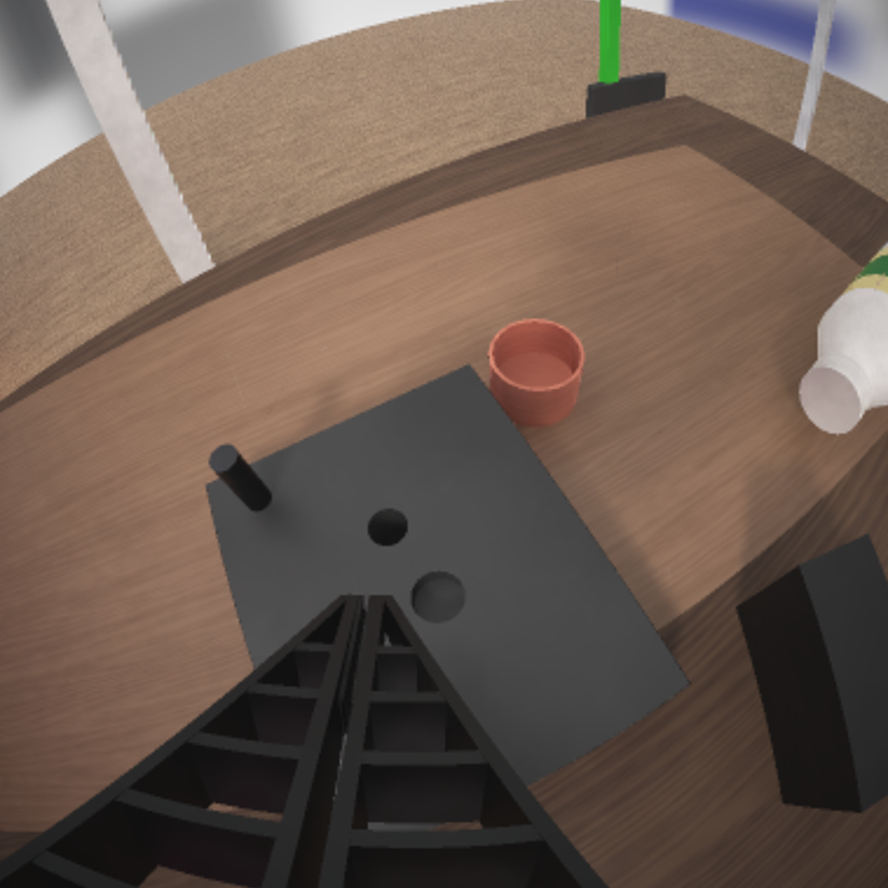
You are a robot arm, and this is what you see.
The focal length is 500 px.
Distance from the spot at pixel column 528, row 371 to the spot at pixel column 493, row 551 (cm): 8.7 cm
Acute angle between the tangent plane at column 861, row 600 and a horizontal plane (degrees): 0 degrees
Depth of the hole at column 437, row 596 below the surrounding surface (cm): 0.8 cm
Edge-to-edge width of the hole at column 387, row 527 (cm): 1.3 cm
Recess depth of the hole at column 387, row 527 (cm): 1.9 cm
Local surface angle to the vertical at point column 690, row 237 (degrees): 90 degrees
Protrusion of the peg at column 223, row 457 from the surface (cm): 2.9 cm
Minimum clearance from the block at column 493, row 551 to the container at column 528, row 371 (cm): 0.5 cm
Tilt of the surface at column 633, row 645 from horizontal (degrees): 0 degrees
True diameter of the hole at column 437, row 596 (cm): 1.6 cm
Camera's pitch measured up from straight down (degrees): 32 degrees
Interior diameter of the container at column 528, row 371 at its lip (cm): 3.4 cm
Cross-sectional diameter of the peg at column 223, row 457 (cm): 1.0 cm
